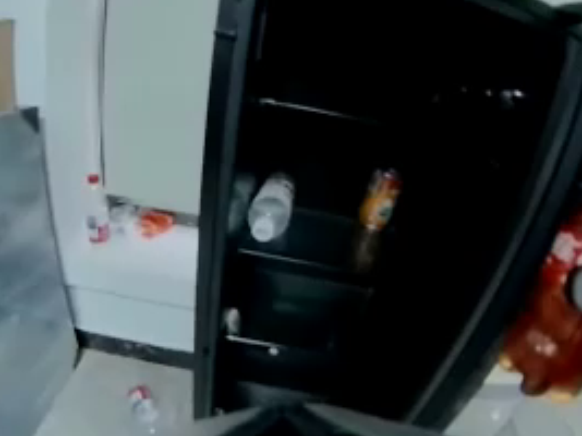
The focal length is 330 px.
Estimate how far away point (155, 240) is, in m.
1.042
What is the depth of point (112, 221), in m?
1.065
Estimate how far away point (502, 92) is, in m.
0.328
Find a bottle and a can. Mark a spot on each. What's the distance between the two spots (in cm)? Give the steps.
Bottle: pixel (271, 210), depth ~ 50.5 cm
Can: pixel (382, 190), depth ~ 59.4 cm
Difference across the image ~ 21.4 cm
Depth difference = 59.4 - 50.5 = 8.9 cm
Distance = sqrt(difference across the image**2 + depth difference**2) = sqrt(21.4**2 + 8.9**2) = 23.2 cm
